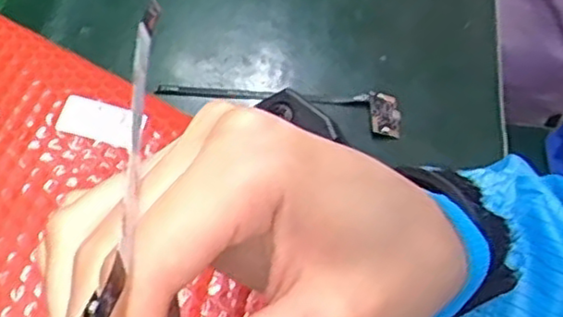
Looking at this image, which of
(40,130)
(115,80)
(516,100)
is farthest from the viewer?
(516,100)

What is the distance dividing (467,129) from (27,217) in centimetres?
30.1

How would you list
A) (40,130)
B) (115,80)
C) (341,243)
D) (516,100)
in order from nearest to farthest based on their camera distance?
(341,243)
(40,130)
(115,80)
(516,100)

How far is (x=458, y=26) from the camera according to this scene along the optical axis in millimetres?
532

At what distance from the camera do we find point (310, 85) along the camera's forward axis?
1.696 ft

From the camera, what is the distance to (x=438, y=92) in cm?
51.4

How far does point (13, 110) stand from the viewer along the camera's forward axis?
1.322ft

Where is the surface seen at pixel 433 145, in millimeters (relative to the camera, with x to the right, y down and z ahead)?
(105, -9, 482)

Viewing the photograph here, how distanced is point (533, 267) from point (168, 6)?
35.6 cm

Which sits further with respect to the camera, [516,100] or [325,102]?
[516,100]

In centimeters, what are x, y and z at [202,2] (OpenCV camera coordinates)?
(-6.4, -12.7, 54.3)

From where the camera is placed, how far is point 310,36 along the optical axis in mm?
543

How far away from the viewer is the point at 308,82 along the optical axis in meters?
0.52

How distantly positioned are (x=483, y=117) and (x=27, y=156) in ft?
1.03

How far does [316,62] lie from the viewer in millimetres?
526

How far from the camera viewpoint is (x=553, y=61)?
734 millimetres

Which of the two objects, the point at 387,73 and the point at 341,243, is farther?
the point at 387,73

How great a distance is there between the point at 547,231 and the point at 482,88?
0.821 ft

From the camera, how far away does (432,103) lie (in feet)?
1.67

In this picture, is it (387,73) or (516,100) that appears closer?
(387,73)

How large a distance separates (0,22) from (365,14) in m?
0.29

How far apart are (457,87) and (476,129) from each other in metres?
0.04

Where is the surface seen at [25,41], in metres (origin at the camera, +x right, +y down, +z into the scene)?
(-0.174, -0.080, 0.446)
